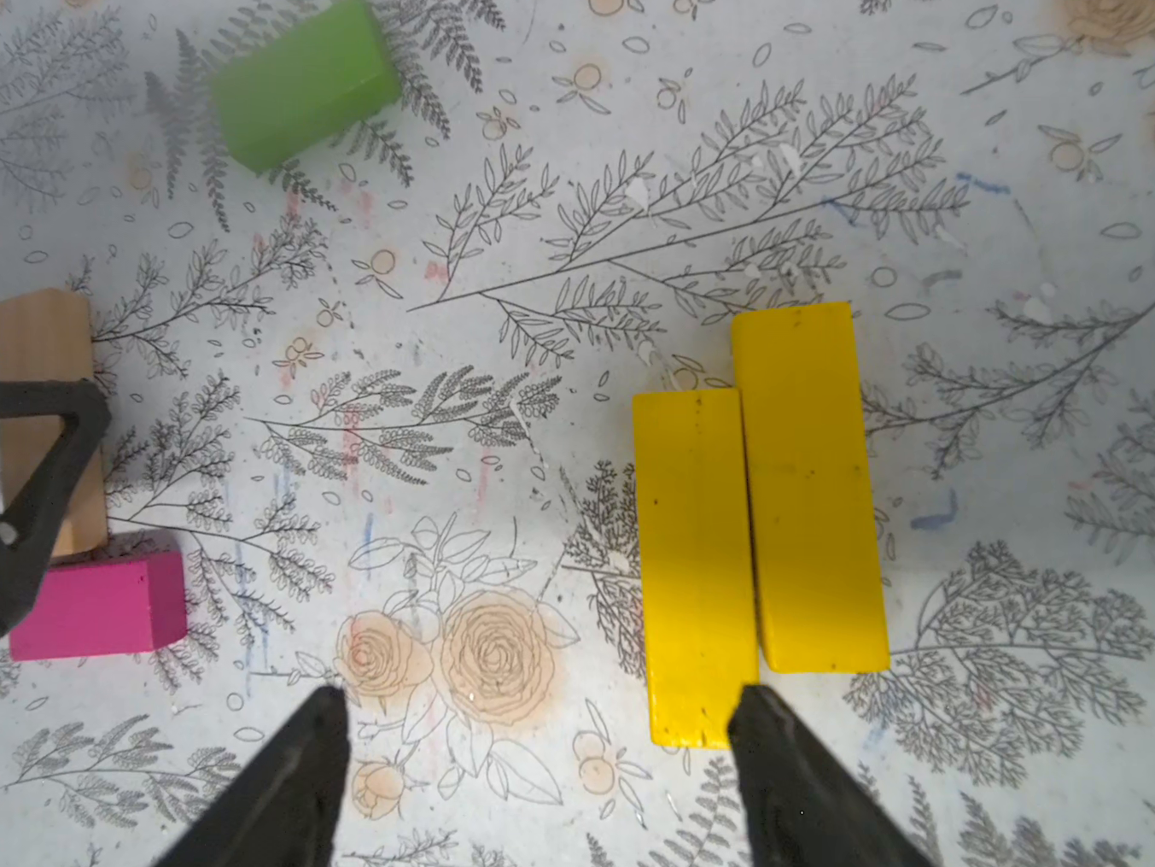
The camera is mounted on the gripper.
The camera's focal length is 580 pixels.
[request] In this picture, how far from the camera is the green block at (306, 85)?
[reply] 19.2 centimeters
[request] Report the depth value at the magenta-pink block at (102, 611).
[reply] 19.4 centimeters
